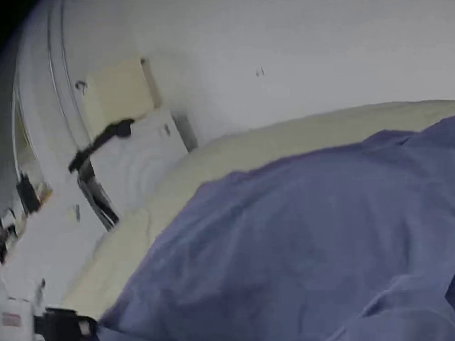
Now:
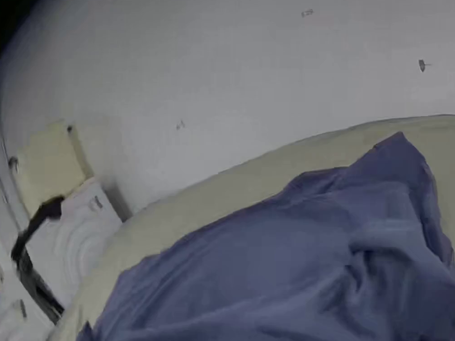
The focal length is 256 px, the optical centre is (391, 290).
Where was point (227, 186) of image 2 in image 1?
[308, 130]
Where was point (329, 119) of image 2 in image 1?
[401, 90]
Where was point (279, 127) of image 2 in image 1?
[355, 89]
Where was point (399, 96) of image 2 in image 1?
out of view
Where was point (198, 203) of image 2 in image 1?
[281, 139]
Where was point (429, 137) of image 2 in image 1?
out of view
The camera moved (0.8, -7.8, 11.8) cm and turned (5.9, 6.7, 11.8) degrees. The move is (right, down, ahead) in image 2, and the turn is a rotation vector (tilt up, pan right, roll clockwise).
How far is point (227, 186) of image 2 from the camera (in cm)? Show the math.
Same point in image 1: (308, 130)
Lens distortion: too large to triangulate
Depth: about 51.0 cm
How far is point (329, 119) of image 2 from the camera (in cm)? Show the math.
Same point in image 1: (401, 90)
Lens distortion: too large to triangulate
Depth: about 75.3 cm
